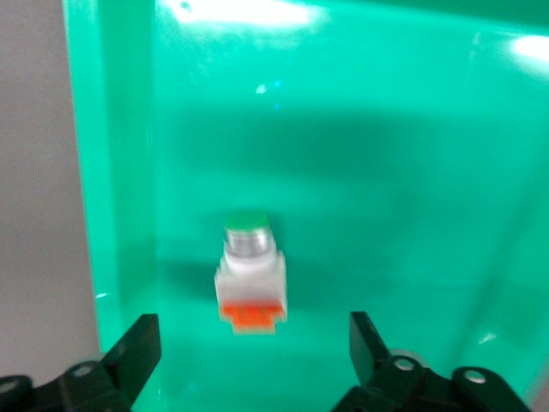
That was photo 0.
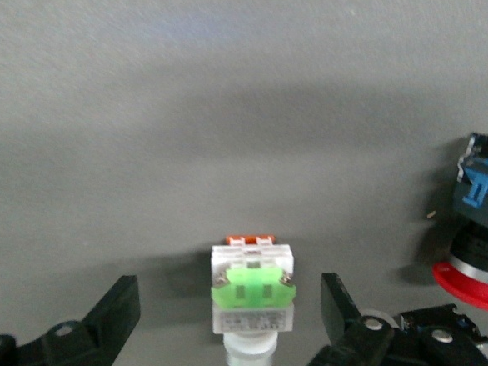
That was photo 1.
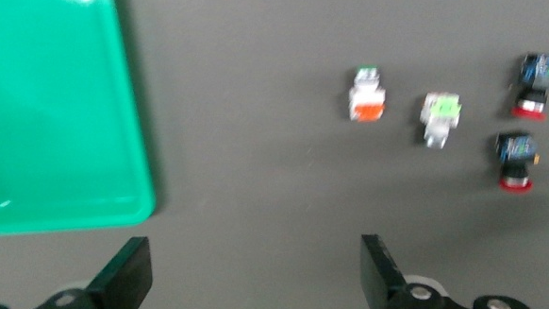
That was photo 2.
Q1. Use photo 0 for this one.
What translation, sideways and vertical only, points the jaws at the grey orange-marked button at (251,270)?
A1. Needs 0.004 meters left and 0.028 meters up to point at the grey orange-marked button at (251,270).

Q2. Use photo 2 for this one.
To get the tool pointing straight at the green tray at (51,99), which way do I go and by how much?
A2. 0.285 meters left and 0.064 meters up, roughly.

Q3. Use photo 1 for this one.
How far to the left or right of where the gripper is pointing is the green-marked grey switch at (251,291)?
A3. Just about 0.010 meters right.

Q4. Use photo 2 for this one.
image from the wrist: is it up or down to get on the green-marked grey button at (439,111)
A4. The answer is up.

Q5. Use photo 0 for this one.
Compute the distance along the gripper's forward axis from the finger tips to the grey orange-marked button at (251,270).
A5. Something like 0.016 meters.

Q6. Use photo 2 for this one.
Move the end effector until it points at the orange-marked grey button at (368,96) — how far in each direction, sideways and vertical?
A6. 0.116 meters right and 0.069 meters up should do it.

